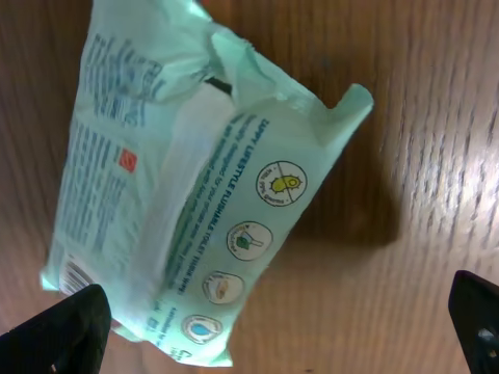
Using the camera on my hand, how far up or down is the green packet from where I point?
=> Up: 41 millimeters
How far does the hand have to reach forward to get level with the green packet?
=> ~9 millimeters
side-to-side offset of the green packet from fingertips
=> Left: 18 millimeters
